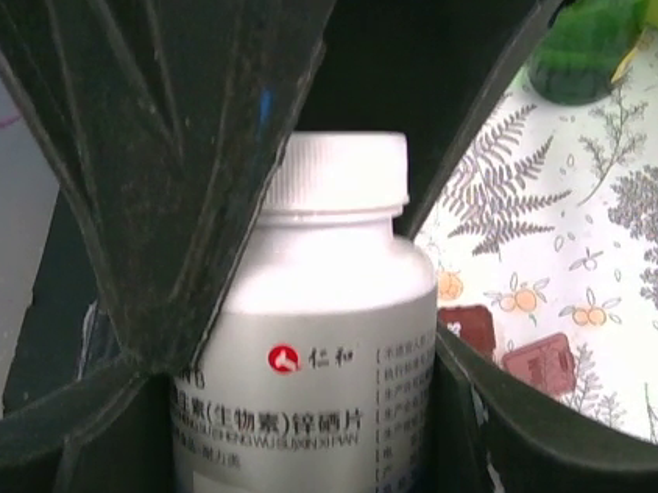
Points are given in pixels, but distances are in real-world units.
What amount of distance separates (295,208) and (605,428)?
0.053 m

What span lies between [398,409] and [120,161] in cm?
5.9

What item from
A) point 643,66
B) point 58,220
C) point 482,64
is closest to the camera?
point 482,64

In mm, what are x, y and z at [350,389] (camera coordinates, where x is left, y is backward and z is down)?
(-3, -95, 22)

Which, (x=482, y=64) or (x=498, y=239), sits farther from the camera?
(x=498, y=239)

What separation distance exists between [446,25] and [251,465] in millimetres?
90

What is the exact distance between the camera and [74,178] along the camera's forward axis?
0.304ft

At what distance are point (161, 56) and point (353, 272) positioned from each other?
0.139ft

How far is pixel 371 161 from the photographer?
97 mm

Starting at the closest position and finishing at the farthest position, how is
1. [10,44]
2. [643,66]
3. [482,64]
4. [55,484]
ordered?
[55,484]
[10,44]
[482,64]
[643,66]

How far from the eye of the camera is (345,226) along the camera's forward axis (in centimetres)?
9.8

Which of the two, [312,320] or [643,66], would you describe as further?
[643,66]

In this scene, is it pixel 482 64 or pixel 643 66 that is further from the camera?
pixel 643 66

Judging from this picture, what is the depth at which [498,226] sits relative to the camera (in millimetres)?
369

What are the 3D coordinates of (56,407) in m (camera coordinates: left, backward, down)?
(0.039, -0.087, 0.023)

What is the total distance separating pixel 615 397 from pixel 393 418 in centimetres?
24.7

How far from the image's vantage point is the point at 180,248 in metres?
0.086

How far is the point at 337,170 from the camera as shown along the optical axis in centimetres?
9.5

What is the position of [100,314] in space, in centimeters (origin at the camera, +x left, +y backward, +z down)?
(15.2, -40.3, 4.5)

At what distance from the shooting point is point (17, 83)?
0.088 metres

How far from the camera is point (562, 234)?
1.168 feet

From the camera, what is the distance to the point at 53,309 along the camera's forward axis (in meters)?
0.414
